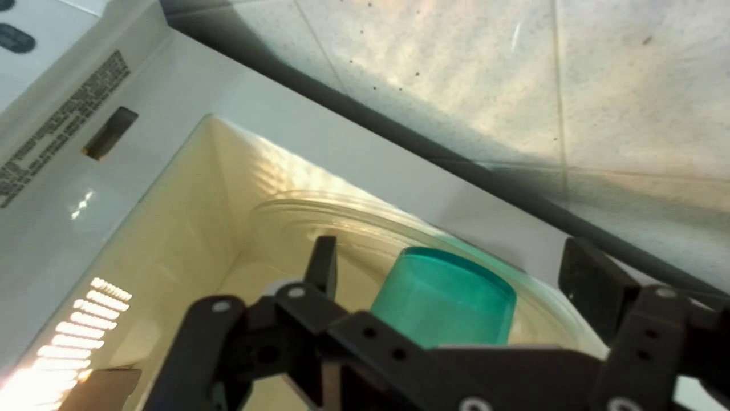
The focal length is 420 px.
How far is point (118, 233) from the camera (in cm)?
17.2
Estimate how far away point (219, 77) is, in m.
0.206
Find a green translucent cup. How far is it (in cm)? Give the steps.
Position in the image: (445, 300)
Edge pixels: (388, 275), (508, 334)
Apparent size = √((508 - 388)² + (334 - 275)²) = 134 px
Real size ≈ 6.4 cm
Depth = focal length × real size / apparent size = 420 × 6.4 / 134 = 20.1 cm
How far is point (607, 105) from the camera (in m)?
0.165
